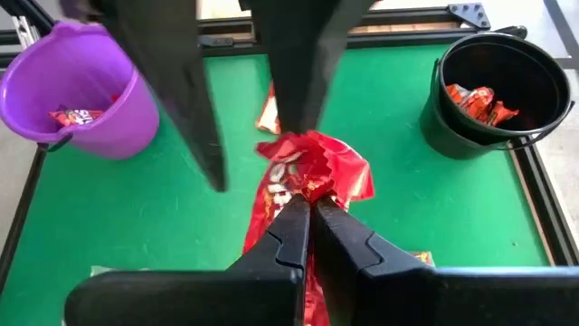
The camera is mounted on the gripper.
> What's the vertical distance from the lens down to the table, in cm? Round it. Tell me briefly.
The camera is 41 cm above the table.
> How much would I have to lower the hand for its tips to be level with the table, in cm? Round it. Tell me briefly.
The tool tip's height over the table is 30 cm.
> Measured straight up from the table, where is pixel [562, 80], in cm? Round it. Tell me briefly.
Relative to the table, the height of pixel [562, 80] is 11 cm.
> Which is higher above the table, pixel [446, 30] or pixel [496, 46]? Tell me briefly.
Of pixel [446, 30] and pixel [496, 46], pixel [496, 46] is higher.
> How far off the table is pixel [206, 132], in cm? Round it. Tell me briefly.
Measured up from the table, pixel [206, 132] is at 32 cm.
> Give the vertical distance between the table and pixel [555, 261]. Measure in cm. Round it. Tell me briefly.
Pixel [555, 261] is 0 cm above the table.
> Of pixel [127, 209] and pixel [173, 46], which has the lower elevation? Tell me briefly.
The one that's lower is pixel [127, 209].
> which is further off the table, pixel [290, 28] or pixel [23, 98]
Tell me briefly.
Of pixel [290, 28] and pixel [23, 98], pixel [290, 28] is higher.
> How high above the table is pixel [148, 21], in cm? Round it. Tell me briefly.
Measured up from the table, pixel [148, 21] is at 36 cm.
